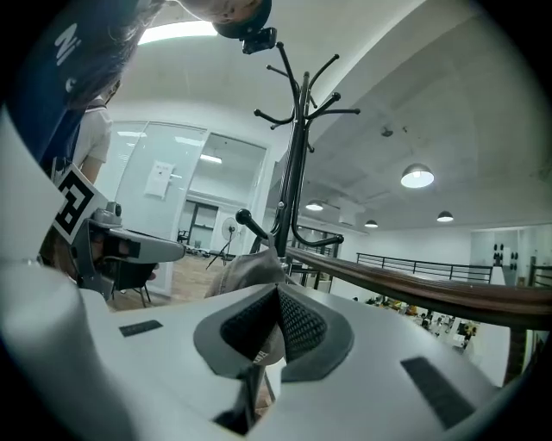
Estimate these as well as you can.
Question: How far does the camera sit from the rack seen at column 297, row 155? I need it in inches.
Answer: Roughly 12in from the viewpoint.

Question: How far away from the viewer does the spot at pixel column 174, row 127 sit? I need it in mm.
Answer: 1413mm from the camera.

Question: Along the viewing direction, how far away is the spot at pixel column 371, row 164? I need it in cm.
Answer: Close to 283cm.

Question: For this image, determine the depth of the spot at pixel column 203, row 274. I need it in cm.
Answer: Estimated at 236cm.

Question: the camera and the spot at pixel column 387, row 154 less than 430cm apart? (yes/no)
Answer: yes

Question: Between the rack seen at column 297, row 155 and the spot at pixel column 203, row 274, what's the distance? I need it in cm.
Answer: Close to 288cm.

